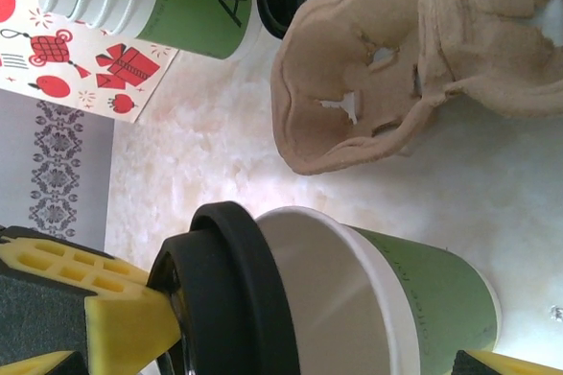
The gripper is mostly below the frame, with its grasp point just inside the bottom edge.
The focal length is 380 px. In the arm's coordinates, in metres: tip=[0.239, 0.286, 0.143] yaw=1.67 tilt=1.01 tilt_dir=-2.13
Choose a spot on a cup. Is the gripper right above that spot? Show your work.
Cup: pixel (432, 300)
Spot straight below the gripper: (271, 370)
Offset right in the picture ≈ 0.012 m
Offset up in the picture ≈ 0.014 m
Picture right, in the arm's axes = (cos(yaw), sin(yaw)) = (cos(1.67), sin(1.67)) = (-0.099, 0.995)
Picture up, in the arm's axes = (-sin(yaw), cos(yaw)) = (-0.995, -0.099)
Move = offset right · picture right + offset up · picture up = 0.012 · (-0.099, 0.995) + 0.014 · (-0.995, -0.099) = (-0.015, 0.011) m
Target = tip + move = (0.239, 0.286) + (-0.015, 0.011) = (0.224, 0.297) m
Distance to move = √((-0.015)² + 0.011²) = 0.019 m
Lined up (within 0.02 m)? 0.019 < 0.02, so yes
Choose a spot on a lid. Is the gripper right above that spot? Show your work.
Lid: pixel (240, 329)
Spot straight below the gripper: (271, 370)
Offset right in the picture ≈ -0.001 m
Offset up in the picture ≈ 0.010 m
Picture right, in the arm's axes = (cos(yaw), sin(yaw)) = (cos(1.67), sin(1.67)) = (-0.099, 0.995)
Picture up, in the arm's axes = (-sin(yaw), cos(yaw)) = (-0.995, -0.099)
Move = offset right · picture right + offset up · picture up = -0.001 · (-0.099, 0.995) + 0.010 · (-0.995, -0.099) = (-0.010, -0.002) m
Target = tip + move = (0.239, 0.286) + (-0.010, -0.002) = (0.229, 0.284) m
Distance to move = √((-0.010)² + (-0.002)²) = 0.010 m
Lined up (within 0.02 m)? 0.010 < 0.02, so yes
